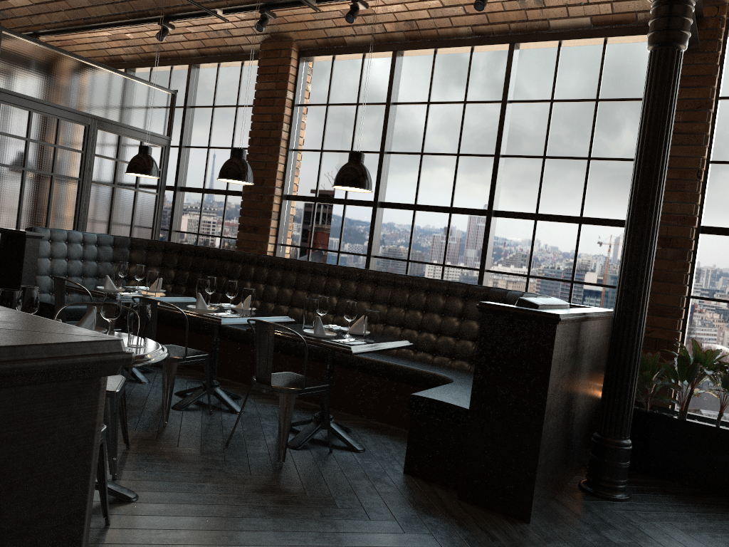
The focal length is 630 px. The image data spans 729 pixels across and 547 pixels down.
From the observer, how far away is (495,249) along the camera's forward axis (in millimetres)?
5864

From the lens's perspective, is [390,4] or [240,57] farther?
[240,57]

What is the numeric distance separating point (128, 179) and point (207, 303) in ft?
9.64

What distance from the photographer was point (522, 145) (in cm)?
577

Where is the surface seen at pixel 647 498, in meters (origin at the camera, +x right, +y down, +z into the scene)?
(1.84, 1.46, 4.11)

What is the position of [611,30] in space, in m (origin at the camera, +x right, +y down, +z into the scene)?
(2.09, -2.05, 5.33)

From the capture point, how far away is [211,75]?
7.82 m

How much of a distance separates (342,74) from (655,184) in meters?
3.85

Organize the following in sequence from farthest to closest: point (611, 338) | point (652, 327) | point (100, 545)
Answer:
point (652, 327) > point (611, 338) > point (100, 545)

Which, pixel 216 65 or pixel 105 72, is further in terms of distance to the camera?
pixel 216 65

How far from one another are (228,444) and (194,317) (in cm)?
99

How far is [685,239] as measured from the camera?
487 cm

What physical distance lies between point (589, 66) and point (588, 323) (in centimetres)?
258

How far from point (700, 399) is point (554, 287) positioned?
1431mm

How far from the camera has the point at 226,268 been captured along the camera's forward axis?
6769 millimetres

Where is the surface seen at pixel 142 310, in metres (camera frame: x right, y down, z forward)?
(-1.05, 0.18, 3.00)

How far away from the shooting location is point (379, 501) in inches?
137

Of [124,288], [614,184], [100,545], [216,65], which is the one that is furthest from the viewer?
[216,65]

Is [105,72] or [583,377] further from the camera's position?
[105,72]

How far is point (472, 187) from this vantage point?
600 cm

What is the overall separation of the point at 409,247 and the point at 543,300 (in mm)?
2549

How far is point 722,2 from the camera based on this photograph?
4809 millimetres

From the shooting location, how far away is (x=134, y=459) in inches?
143
